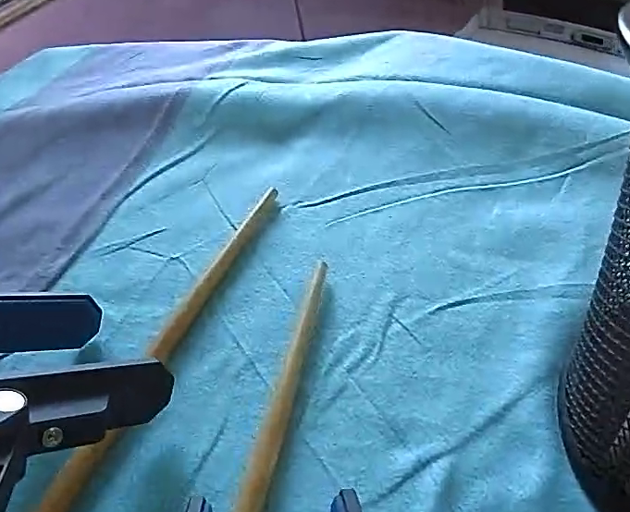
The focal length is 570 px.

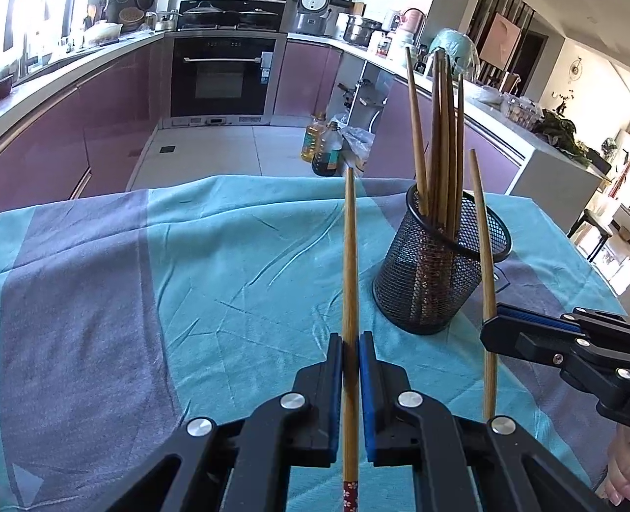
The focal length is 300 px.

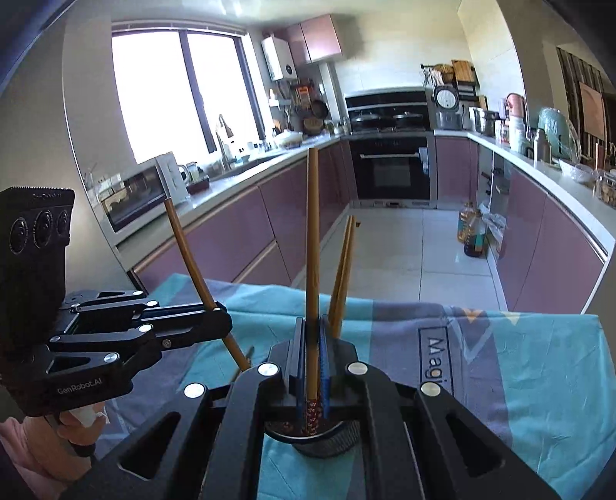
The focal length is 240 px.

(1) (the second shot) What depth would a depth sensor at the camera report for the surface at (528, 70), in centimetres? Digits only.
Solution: 278
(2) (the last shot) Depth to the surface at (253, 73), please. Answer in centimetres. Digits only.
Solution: 165
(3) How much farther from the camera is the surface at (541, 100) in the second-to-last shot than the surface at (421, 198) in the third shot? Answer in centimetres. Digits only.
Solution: 92
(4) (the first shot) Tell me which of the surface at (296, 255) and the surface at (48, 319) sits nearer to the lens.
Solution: surface at (48, 319)
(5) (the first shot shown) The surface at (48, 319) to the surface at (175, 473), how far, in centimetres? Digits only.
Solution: 6
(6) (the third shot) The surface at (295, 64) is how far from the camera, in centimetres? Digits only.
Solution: 184
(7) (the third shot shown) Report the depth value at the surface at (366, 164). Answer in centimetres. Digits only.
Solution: 206
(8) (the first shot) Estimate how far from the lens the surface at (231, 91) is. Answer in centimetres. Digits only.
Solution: 26
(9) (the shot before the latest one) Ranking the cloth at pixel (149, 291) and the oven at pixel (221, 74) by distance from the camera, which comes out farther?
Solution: oven
